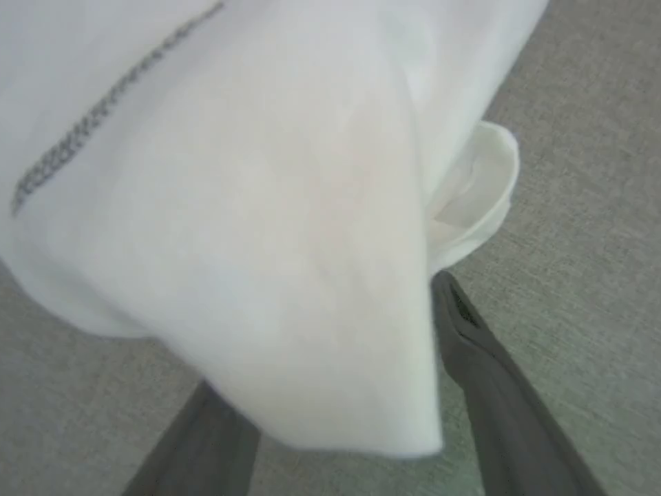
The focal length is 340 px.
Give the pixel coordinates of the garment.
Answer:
(222, 173)

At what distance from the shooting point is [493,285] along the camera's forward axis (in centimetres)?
9.4

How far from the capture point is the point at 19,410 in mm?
108

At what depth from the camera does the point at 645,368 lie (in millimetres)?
88

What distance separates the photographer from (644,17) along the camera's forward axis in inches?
3.79

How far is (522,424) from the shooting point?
0.059 m

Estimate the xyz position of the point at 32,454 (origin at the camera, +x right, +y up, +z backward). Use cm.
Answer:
(-9.3, -6.4, -10.7)

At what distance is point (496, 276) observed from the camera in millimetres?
94

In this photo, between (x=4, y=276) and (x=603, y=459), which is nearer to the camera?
(x=603, y=459)

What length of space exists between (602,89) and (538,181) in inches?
1.41

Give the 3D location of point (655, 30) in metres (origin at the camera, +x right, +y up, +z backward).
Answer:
(0.102, 0.069, -0.096)

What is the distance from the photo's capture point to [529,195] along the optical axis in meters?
0.095

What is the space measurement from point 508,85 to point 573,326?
7.3 centimetres

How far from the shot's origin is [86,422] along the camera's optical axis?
0.105 m

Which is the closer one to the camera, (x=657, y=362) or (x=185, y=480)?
(x=185, y=480)

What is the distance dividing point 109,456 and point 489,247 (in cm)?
12.8

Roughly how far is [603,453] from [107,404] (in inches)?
5.68

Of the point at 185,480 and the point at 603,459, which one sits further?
the point at 603,459
